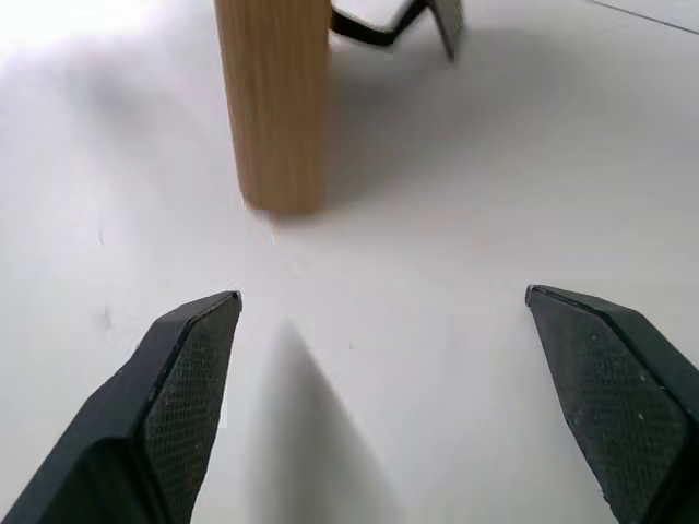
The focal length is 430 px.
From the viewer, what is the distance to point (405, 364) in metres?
0.110

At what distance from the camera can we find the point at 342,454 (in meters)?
0.099

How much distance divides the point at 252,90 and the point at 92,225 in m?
0.085

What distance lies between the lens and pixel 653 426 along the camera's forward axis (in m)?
0.061

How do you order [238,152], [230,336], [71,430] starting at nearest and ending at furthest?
[71,430] → [230,336] → [238,152]

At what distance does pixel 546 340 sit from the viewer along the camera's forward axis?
0.094 m

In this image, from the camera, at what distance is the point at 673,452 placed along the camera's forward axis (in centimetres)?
5.8

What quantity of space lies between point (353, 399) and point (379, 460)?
0.051 feet

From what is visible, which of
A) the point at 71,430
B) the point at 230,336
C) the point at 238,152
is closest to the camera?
the point at 71,430

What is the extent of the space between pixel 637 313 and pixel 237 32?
10.8cm

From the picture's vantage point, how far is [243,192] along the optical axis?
0.144 m

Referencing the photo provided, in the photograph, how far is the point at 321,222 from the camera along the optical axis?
146 millimetres

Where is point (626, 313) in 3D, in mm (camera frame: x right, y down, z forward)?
(50, 9, 76)

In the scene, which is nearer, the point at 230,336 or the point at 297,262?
the point at 230,336

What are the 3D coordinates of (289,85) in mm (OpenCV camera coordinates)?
(-14, -47, 114)

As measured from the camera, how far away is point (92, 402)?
0.209 feet

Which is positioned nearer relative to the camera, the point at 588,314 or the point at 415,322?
the point at 588,314

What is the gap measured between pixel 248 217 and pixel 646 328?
11.7 cm

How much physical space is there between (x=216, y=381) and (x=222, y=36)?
8.6 cm

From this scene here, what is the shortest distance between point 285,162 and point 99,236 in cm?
7.6

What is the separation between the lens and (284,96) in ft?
0.379

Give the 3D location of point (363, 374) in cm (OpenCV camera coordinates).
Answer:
(0.5, 2.9, 11.0)
